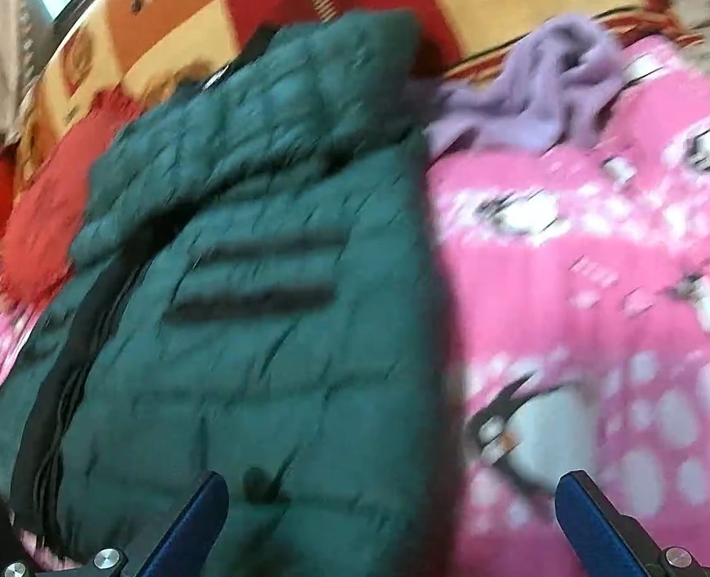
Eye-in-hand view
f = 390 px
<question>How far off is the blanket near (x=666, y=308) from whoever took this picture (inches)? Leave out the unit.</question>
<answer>5.0</answer>
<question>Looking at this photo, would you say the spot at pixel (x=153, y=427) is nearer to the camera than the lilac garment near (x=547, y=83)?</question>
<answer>Yes</answer>
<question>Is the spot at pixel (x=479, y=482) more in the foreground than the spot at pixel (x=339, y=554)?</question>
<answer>No</answer>
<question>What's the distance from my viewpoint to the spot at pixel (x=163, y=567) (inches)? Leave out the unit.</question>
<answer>2.4</answer>
